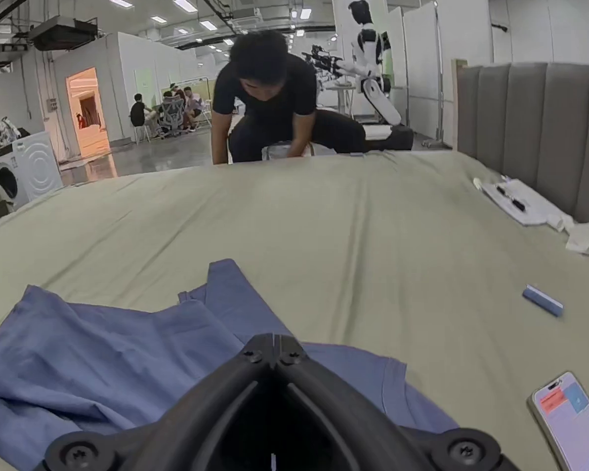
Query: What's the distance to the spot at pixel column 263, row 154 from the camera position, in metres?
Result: 1.359 m
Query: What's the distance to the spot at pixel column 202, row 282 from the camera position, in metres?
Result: 0.398 m
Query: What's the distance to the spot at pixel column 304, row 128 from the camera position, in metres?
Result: 1.187 m
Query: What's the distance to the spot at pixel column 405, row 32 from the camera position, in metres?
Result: 3.203 m
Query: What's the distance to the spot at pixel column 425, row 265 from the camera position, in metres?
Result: 0.395 m
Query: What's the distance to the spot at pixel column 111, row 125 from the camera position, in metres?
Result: 5.808 m
